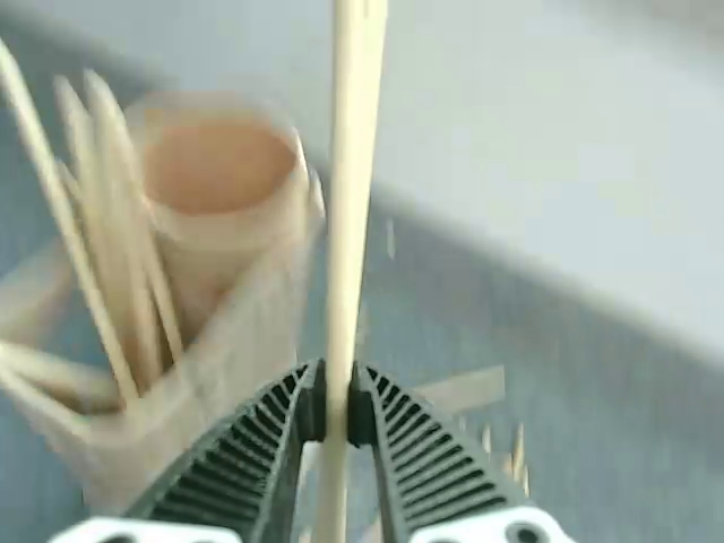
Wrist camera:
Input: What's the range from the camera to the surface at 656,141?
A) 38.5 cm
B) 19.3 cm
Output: A
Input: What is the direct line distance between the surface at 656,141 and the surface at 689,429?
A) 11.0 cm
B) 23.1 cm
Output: B
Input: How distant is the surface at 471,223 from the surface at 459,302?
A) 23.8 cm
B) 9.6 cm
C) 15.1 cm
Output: B
